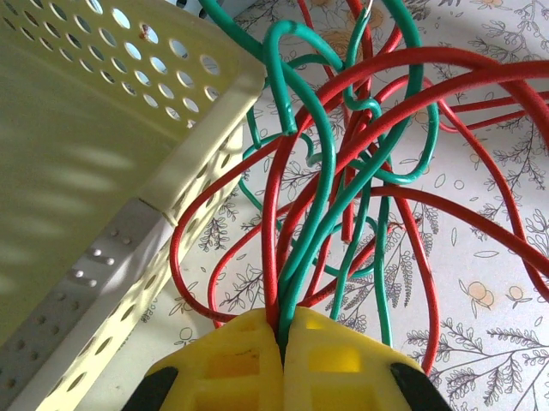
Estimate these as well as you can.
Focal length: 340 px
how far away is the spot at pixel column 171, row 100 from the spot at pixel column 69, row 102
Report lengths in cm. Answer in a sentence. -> As the crow flies, the spot at pixel column 69, row 102 to the spot at pixel column 171, row 100 is 8.2 centimeters.
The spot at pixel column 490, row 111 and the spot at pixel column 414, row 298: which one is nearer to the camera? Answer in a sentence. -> Of the spot at pixel column 490, row 111 and the spot at pixel column 414, row 298, the lower depth value goes to the spot at pixel column 414, row 298.
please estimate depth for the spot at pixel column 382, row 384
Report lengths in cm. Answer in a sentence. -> From the viewpoint of this photo, the spot at pixel column 382, row 384 is 5.8 centimeters away.
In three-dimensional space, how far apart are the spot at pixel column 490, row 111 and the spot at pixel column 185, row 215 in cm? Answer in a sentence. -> The segment joining the spot at pixel column 490, row 111 and the spot at pixel column 185, row 215 has a length of 21.0 centimeters.
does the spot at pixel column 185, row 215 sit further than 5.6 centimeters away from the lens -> Yes
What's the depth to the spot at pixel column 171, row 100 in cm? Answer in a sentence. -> From the lens, the spot at pixel column 171, row 100 is about 16.2 centimeters away.
